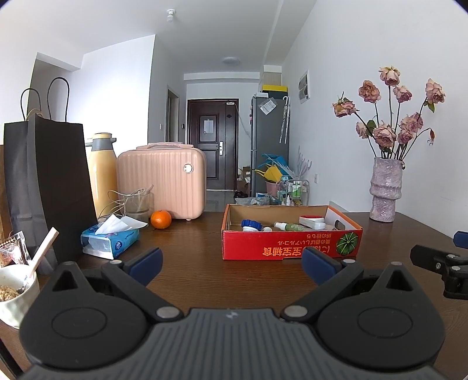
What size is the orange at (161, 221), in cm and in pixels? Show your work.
Actual size ≈ 5.7 cm
Endpoints: (161, 210), (161, 229)
Size in the image = 229 - 210 = 19 px
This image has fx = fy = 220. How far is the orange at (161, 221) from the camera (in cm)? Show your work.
Distance = focal length · actual size / size in the image = 220 · 5.7 / 19 = 66.0 cm
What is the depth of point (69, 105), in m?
2.62
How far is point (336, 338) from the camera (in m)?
0.04
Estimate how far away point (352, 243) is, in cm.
45.3
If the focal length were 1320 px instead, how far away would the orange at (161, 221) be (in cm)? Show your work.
Distance = focal length · actual size / size in the image = 1320 · 5.7 / 19 = 396.0 cm
